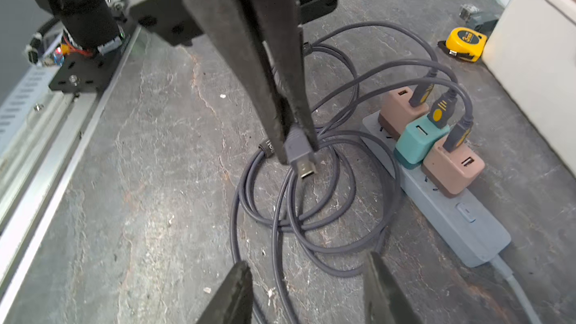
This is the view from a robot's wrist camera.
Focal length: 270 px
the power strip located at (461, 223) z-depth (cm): 25.5
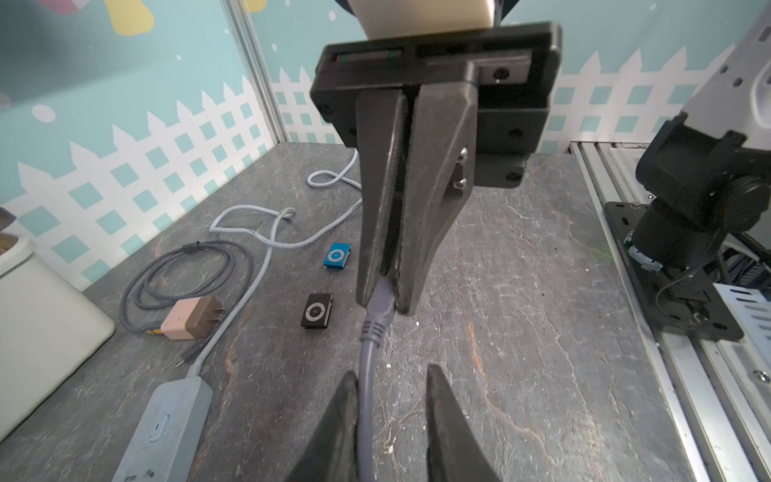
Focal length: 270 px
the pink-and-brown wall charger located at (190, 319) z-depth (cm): 30.6
